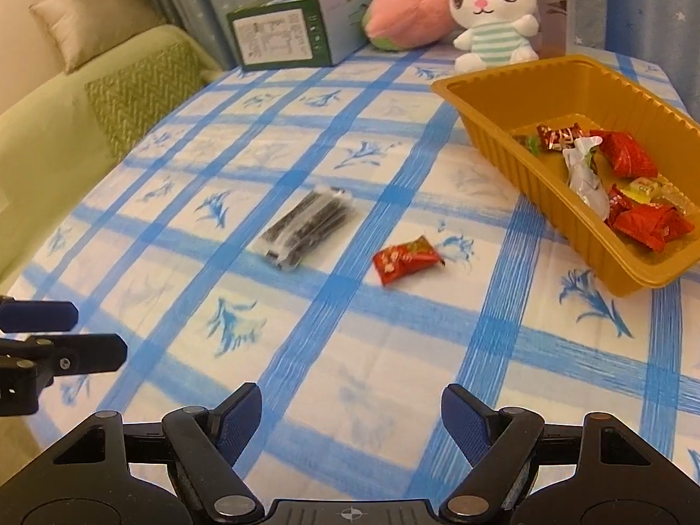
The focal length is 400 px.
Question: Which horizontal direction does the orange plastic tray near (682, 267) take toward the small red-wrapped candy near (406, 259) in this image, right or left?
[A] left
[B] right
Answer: A

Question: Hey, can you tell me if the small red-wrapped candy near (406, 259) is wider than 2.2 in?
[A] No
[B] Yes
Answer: A

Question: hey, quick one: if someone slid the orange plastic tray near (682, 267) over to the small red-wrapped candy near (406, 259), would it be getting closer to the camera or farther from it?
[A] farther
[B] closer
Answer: A

